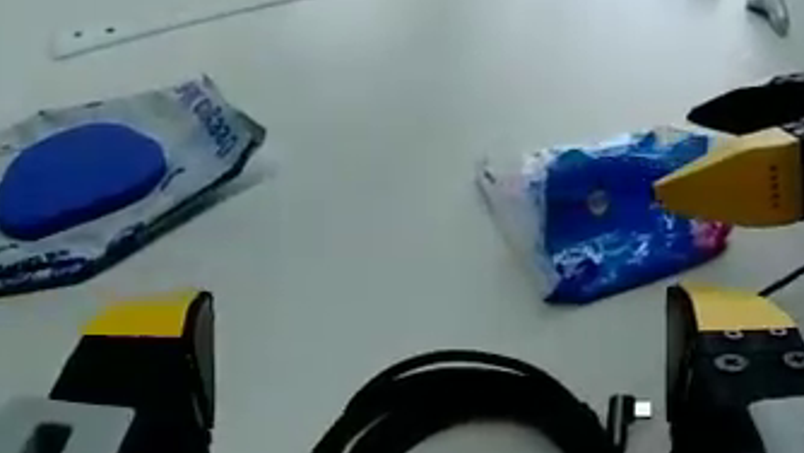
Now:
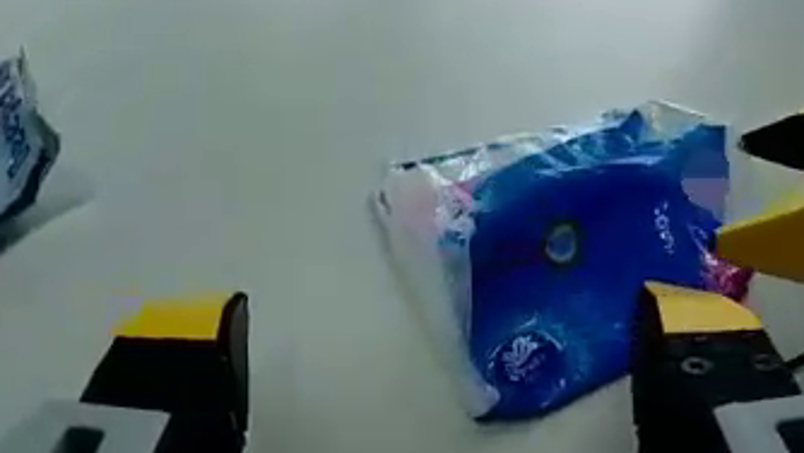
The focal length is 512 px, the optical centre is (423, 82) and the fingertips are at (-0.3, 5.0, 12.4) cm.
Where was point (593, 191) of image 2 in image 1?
[619, 172]
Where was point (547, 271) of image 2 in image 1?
[589, 217]
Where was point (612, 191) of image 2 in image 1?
[632, 174]
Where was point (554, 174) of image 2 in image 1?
[592, 159]
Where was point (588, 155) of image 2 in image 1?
[616, 151]
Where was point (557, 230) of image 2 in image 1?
[595, 193]
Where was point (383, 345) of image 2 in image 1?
[488, 261]
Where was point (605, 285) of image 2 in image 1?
[627, 230]
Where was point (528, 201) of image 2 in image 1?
[575, 175]
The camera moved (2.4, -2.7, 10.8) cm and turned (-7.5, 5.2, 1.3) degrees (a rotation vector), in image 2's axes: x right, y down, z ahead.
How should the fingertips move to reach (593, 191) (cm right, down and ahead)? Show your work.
Same point in image 1: (619, 172)
Lens distortion: small
Without the rotation = (619, 172) rotated by (7.5, -5.2, -1.3) degrees = (566, 99)
Shift in y = 99 − 191 = -92 px
Pixels from centre = 99 − 82 = 17 px
Depth = (focal length × move down − pixels from centre × move ahead) / shift = (512 × (-2.7) − 17 × 10.8) / (-92) = (-1382.4 − 183.6) / (-92) = -1566 / (-92) = 17.0 cm
Right of the camera ≈ 6.0 cm
Down from the camera ≈ 3.8 cm
Offset = (right, down, depth) − fingertips = (6.0, 3.8, 17.0) − (-0.3, 5.0, 12.4) = (6.3, -1.2, 4.6) cm
Between the fingers? no
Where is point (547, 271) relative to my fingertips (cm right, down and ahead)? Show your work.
Same point in image 1: (589, 217)
Lens distortion: small
Without the rotation = (589, 217) rotated by (7.5, -5.2, -1.3) degrees = (538, 142)
Shift in y = 142 − 271 = -129 px
Pixels from centre = 142 − 82 = 60 px
Depth = (focal length × move down − pixels from centre × move ahead) / shift = (512 × (-2.7) − 60 × 10.8) / (-129) = (-1382.4 − 648) / (-129) = -2030.4 / (-129) = 15.7 cm
Right of the camera ≈ 4.1 cm
Down from the camera ≈ 6.2 cm
Offset = (right, down, depth) − fingertips = (4.1, 6.2, 15.7) − (-0.3, 5.0, 12.4) = (4.4, 1.2, 3.3) cm
Between the fingers? no
